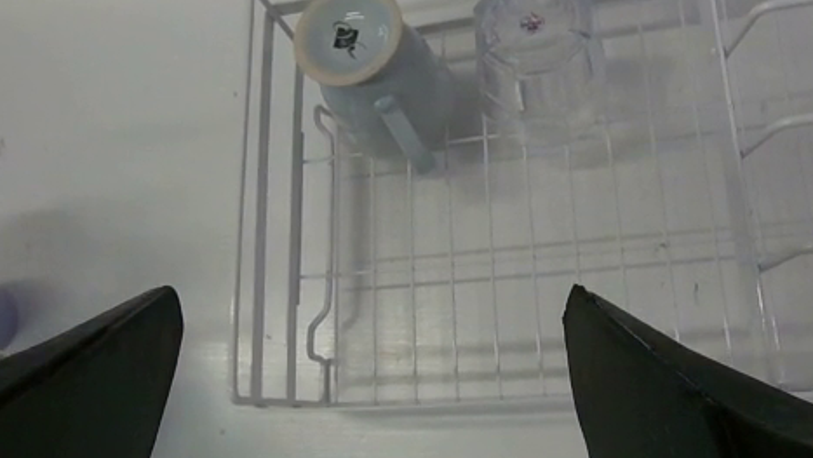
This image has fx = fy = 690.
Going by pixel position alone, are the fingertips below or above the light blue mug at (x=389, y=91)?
below

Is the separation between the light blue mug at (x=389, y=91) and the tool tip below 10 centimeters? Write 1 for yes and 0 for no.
0

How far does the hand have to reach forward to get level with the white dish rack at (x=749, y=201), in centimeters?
21.5 centimeters

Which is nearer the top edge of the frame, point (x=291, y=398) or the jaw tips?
the jaw tips

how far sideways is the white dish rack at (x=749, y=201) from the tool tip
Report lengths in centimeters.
right: 23.6 centimeters

